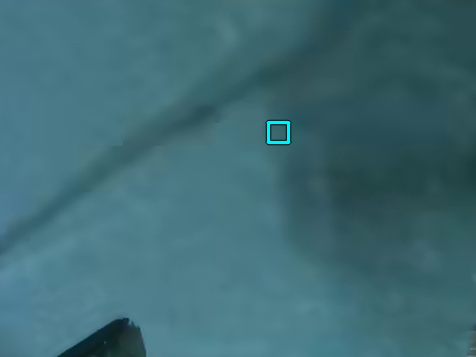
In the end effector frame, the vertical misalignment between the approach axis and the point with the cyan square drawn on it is 1.0 inches up.
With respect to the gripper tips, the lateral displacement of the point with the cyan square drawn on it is 0.3 inches left.
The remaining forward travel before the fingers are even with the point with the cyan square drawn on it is 2.2 inches.
